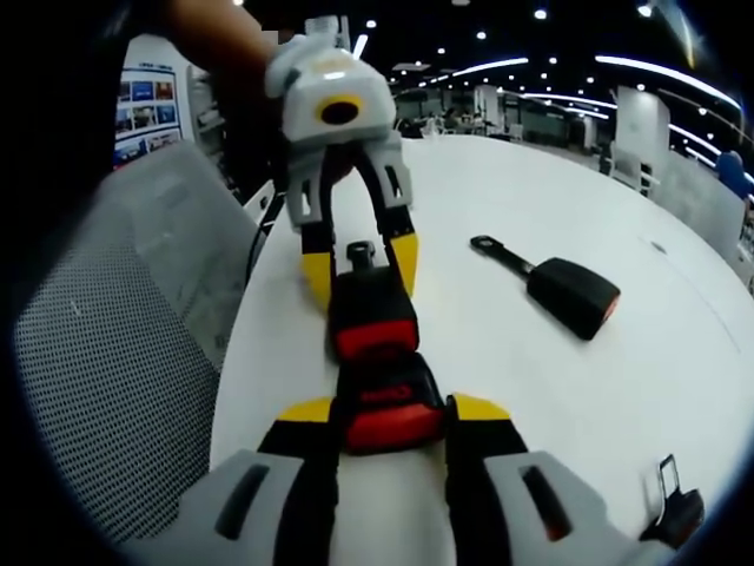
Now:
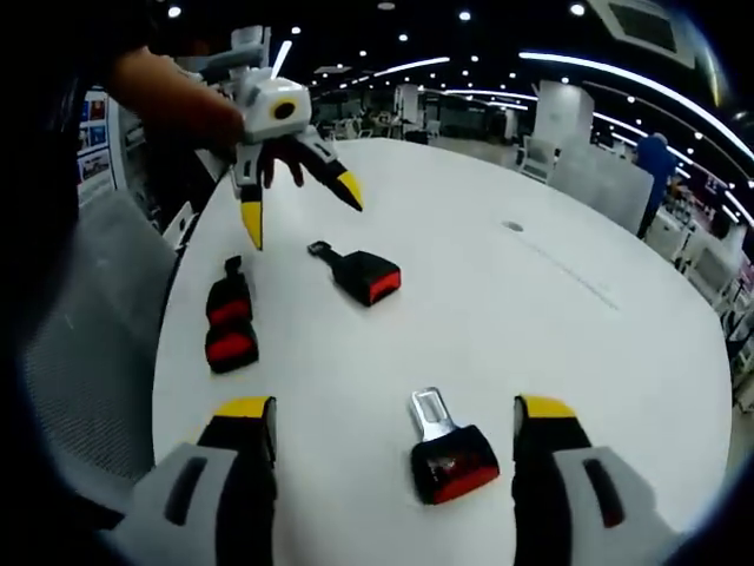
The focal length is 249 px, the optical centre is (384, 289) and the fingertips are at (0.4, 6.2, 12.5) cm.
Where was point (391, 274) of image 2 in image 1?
[614, 297]
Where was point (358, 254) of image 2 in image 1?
[557, 262]
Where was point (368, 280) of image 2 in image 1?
[596, 302]
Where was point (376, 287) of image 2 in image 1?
[607, 312]
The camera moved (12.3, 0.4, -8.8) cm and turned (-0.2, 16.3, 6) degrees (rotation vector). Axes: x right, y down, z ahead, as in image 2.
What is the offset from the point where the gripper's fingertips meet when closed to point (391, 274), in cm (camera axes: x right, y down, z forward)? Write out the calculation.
Match in image 1: (614, 297)
Lens distortion: too large to triangulate
Depth by eye ≈ 25.7 cm
Right of the camera = (x − centre x) × depth ÷ focal length = (391 − 384) × 25.7 ÷ 249 = 0.7 cm
Down from the camera = (y − centre y) × depth ÷ focal length = (274 − 289) × 25.7 ÷ 249 = -1.5 cm
Offset = (right, down, depth) − fingertips = (0.7, -1.5, 25.7) − (0.4, 6.2, 12.5) = (0.3, -7.7, 13.2) cm
Between the fingers? no
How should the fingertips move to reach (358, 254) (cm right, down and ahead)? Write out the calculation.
Match in image 1: (557, 262)
Lens distortion: too large to triangulate
Depth by eye ≈ 29.4 cm
Right of the camera = (x − centre x) × depth ÷ focal length = (358 − 384) × 29.4 ÷ 249 = -3.1 cm
Down from the camera = (y − centre y) × depth ÷ focal length = (254 − 289) × 29.4 ÷ 249 = -4.1 cm
Offset = (right, down, depth) − fingertips = (-3.1, -4.1, 29.4) − (0.4, 6.2, 12.5) = (-3.5, -10.3, 16.9) cm
Between the fingers? no
